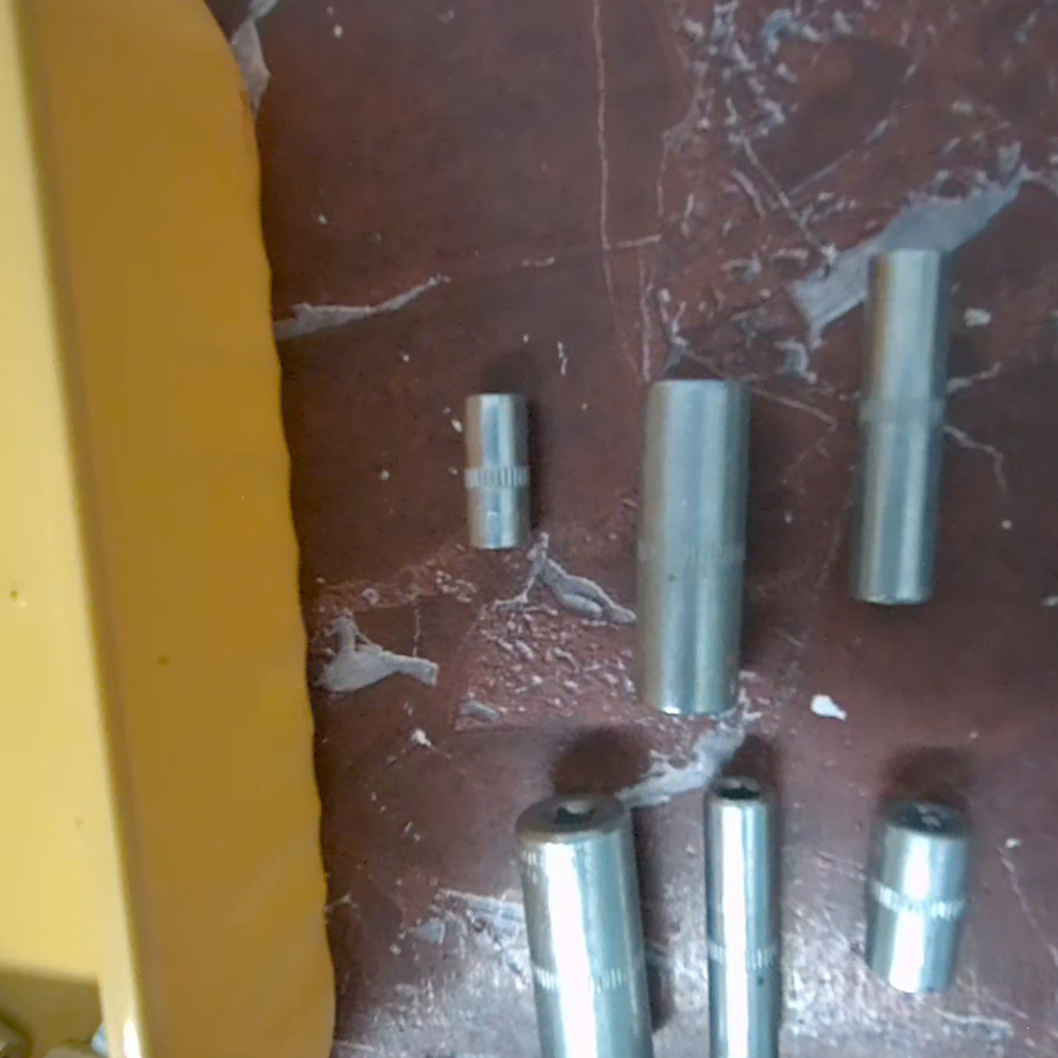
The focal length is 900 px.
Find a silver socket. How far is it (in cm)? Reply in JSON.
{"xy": [575, 832], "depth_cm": 14.8}
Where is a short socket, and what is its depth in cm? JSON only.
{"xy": [922, 843], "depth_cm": 13.7}
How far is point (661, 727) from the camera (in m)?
0.160
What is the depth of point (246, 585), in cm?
14.9
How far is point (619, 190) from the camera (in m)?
0.148
